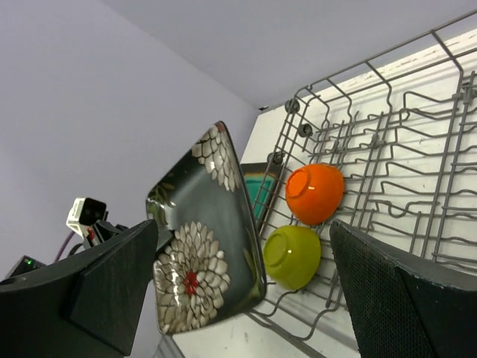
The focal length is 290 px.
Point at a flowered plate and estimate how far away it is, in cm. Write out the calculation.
Location: (209, 270)
Opposite edges: (183, 156), (216, 321)
Apparent size = sqrt((216 - 183)^2 + (321 - 156)^2) = 168 px
Physical size: about 18.0 cm
Distance from the camera = focal length * physical size / apparent size = 290 * 18.0 / 168 = 31.1 cm
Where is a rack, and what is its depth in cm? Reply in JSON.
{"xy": [365, 138], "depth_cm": 50.4}
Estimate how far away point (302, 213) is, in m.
0.484
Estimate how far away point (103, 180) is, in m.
0.766
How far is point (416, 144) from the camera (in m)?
0.416
